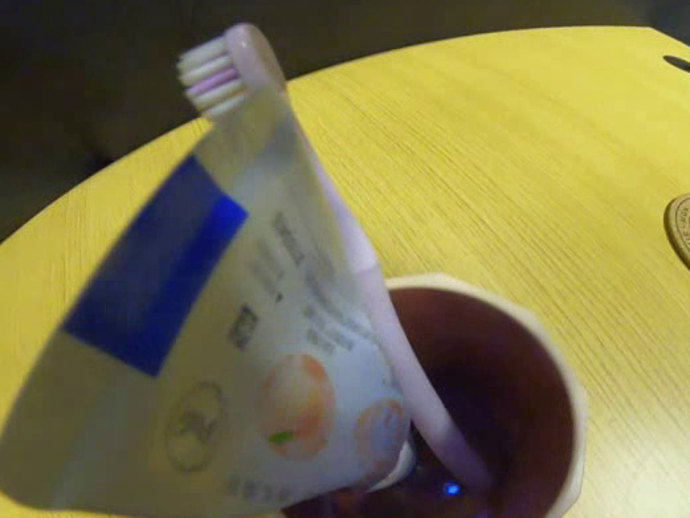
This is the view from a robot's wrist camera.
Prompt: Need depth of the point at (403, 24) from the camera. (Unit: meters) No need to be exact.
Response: 0.33 m

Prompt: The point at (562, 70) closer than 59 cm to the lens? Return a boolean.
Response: true

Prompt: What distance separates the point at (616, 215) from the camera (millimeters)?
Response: 225 mm

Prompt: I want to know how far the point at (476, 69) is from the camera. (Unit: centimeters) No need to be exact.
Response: 34 cm

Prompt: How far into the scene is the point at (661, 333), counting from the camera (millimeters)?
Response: 176 mm

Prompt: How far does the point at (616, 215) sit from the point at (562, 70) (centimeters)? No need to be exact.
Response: 21 cm

